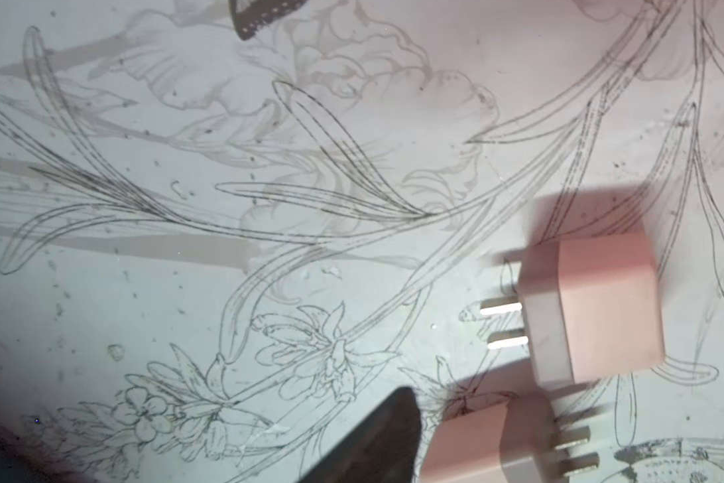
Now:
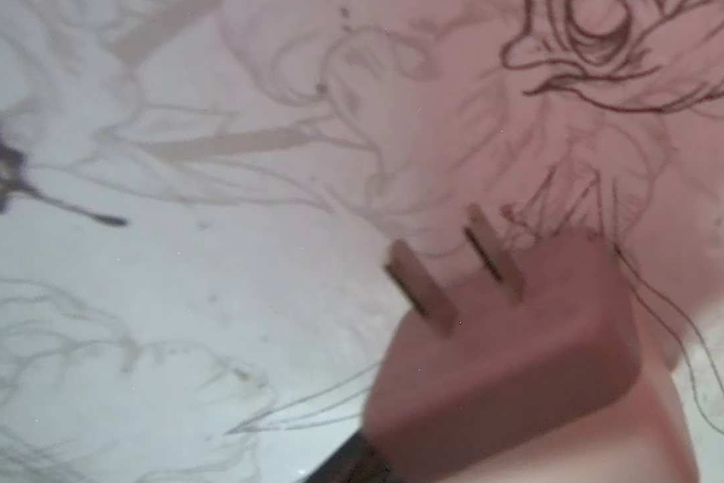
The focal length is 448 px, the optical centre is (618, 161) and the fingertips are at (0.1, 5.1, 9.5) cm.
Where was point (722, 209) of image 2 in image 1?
out of view
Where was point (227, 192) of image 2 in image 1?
out of view
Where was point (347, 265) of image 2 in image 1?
[553, 23]
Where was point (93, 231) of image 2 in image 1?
out of view
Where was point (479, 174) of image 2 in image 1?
out of view
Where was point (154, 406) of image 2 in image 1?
[429, 117]
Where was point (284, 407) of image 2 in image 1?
[500, 125]
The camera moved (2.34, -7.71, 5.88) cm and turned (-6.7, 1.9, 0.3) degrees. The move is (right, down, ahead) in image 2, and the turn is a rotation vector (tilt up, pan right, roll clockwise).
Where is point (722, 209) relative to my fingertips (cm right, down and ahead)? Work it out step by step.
Match in image 1: out of view, so can't triangulate
Depth by eye ≈ 8.7 cm
Right of the camera = (x − centre x) × depth / focal length = (722 − 618) × 8.7 / 448 = 2.0 cm
Down from the camera = (y − centre y) × depth / focal length = (209 − 161) × 8.7 / 448 = 0.9 cm
From the fingertips = (right, down, depth) − fingertips = (2.0, 0.9, 8.7) − (0.1, 5.1, 9.5) = (1.9, -4.2, -0.8) cm
Is that point where the fingertips would close? no
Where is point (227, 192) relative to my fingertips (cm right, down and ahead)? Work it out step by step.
Match in image 1: out of view, so can't triangulate
Depth by eye ≈ 7.6 cm
Right of the camera = (x − centre x) × depth / focal length = (227 − 618) × 7.6 / 448 = -6.6 cm
Down from the camera = (y − centre y) × depth / focal length = (192 − 161) × 7.6 / 448 = 0.5 cm
From the fingertips = (right, down, depth) − fingertips = (-6.6, 0.5, 7.6) − (0.1, 5.1, 9.5) = (-6.7, -4.6, -1.9) cm
Is that point where the fingertips would close? no
